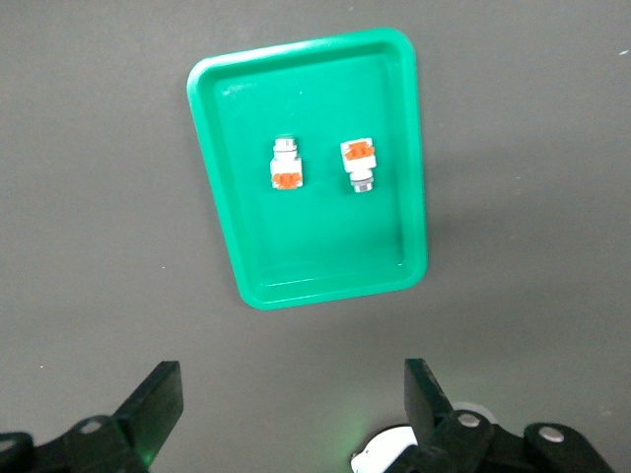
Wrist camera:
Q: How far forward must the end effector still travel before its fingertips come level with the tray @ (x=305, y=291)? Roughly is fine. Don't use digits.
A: Fifteen inches.
